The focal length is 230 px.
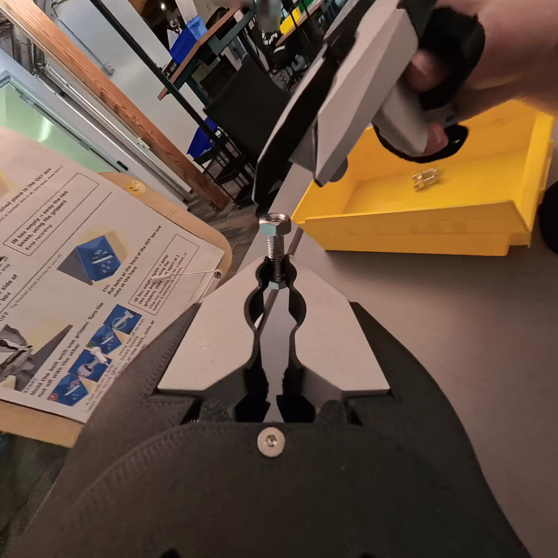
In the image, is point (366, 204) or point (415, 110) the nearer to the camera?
point (415, 110)

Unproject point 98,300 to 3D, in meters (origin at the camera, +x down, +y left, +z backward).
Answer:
(0.028, 0.239, -0.310)

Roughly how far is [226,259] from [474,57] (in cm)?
35.7

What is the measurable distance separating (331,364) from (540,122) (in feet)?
1.40

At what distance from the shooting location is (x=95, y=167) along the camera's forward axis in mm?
3524

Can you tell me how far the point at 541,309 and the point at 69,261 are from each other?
1.772ft

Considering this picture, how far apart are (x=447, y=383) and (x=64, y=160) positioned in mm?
551

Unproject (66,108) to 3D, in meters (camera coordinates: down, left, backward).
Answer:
(-2.199, 2.731, -3.016)

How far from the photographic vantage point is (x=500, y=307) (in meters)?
0.25

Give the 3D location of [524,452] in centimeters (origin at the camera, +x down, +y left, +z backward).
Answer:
(14.3, -20.2, -19.3)

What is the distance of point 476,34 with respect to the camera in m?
0.10

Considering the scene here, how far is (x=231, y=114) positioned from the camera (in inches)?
33.61

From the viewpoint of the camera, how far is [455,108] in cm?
15.0

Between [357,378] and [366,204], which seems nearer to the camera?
[357,378]

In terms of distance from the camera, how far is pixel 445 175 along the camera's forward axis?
0.39 metres

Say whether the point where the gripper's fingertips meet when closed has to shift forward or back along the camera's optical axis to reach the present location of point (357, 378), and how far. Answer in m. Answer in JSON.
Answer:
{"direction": "back", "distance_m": 0.086}

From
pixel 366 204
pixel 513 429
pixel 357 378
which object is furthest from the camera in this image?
pixel 366 204

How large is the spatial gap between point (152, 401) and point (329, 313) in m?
0.06

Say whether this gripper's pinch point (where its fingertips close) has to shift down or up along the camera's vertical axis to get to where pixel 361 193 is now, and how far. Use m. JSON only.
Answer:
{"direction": "up", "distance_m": 0.166}

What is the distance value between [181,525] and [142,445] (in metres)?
0.02

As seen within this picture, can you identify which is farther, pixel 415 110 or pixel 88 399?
pixel 88 399

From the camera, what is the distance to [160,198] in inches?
14.82

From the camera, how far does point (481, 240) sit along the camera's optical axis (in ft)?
0.87

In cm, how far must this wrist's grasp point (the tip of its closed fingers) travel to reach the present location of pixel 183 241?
27.5

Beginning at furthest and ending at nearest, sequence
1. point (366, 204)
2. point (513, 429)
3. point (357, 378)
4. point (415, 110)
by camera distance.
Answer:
1. point (366, 204)
2. point (513, 429)
3. point (415, 110)
4. point (357, 378)

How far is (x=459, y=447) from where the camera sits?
0.172 ft

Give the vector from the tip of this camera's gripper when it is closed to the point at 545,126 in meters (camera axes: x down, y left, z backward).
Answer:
(-0.165, -0.314, -0.123)
